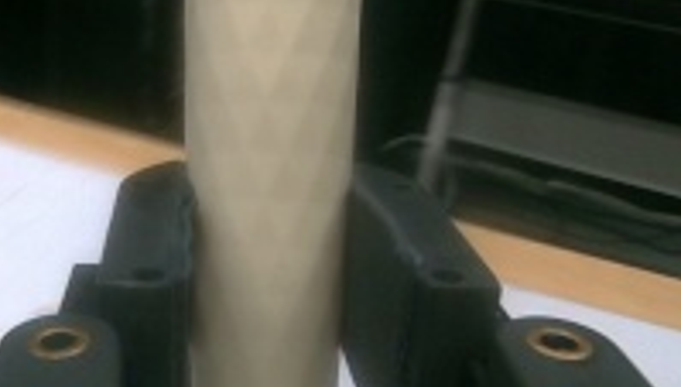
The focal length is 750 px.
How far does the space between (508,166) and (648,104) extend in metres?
0.328

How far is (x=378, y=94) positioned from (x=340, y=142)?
1756 mm

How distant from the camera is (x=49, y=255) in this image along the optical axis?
0.413 m

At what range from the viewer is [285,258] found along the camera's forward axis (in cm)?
9.3

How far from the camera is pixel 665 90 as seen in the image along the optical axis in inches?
63.41

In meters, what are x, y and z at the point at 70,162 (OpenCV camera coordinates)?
(-0.197, -0.023, 0.519)

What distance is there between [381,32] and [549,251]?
4.243 ft

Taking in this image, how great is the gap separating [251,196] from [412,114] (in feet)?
5.709

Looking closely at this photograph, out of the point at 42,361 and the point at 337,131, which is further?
the point at 337,131

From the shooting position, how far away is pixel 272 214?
9.1 centimetres

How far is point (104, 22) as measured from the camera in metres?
1.757

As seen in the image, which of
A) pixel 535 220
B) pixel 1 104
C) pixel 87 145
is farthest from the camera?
pixel 535 220

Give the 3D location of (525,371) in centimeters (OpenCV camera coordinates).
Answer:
(1.6, 1.6, 7.2)

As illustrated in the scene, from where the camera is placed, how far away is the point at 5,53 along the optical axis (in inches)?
70.47

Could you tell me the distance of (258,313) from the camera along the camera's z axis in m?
0.094

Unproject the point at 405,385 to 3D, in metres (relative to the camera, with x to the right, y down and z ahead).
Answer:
(0.007, 0.020, 0.081)

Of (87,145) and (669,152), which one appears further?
(669,152)

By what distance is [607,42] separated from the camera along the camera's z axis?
159.8cm

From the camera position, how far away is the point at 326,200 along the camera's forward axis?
0.309ft

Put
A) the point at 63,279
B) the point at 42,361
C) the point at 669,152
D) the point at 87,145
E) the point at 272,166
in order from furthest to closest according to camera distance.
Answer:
the point at 669,152, the point at 87,145, the point at 63,279, the point at 272,166, the point at 42,361

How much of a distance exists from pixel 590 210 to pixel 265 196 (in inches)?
75.33

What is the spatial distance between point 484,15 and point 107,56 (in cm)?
88.8
